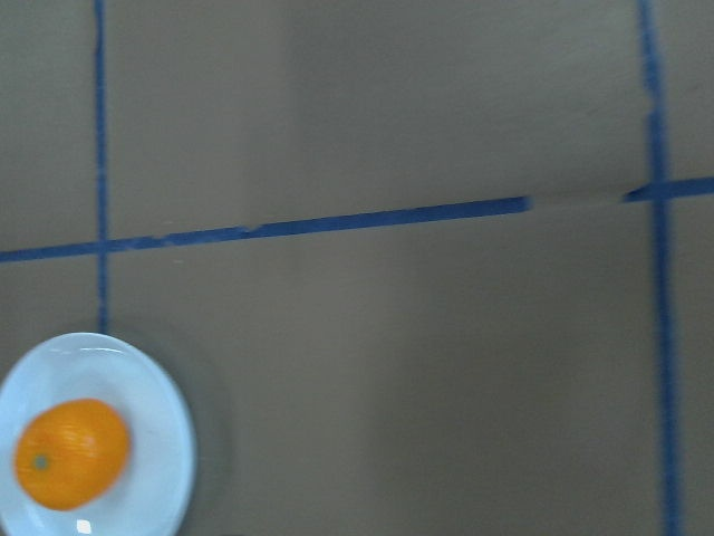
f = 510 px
<question>Checking: how far is point (54, 168) from my camera right now? No need to be exact.</question>
<answer>Approx. 439 millimeters</answer>
<question>Can you tell how far point (450, 104) is from the camera? No need to be exact.</question>
<answer>Approx. 338 millimeters</answer>
<question>Report the depth value at point (151, 126). No need to be exact.</question>
<answer>Approx. 410 millimeters</answer>
<question>In terms of depth, which comes first from the camera: point (291, 518) or point (694, 319)?</question>
<answer>Point (694, 319)</answer>
<question>Estimate how far from the lens point (502, 344) is. No need to be exact.</question>
<answer>Approx. 324 millimeters</answer>
<question>What's the as-the-crow-flies distance from point (502, 344) to point (54, 168)? No need to be exact.</question>
<answer>Approx. 392 millimeters</answer>
<question>What's the distance from my viewpoint to point (703, 322)? No need to be exact.</question>
<answer>Approx. 291 millimeters</answer>
<question>I need the actual distance from point (703, 322) to point (151, 126), not the on-screen one. No need to be exact.</question>
<answer>Approx. 405 millimeters</answer>
